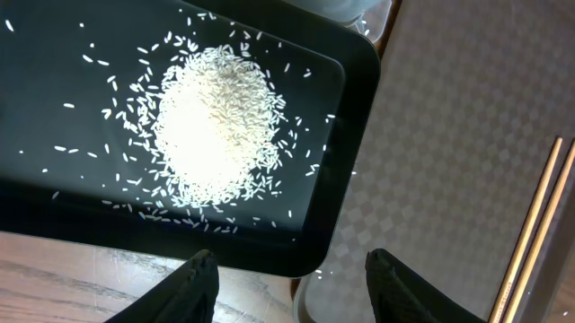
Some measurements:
[INFO] end effector lateral offset to the black tray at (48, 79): 17 cm left
[INFO] remaining stroke from the fingertips to the black tray: 13 cm
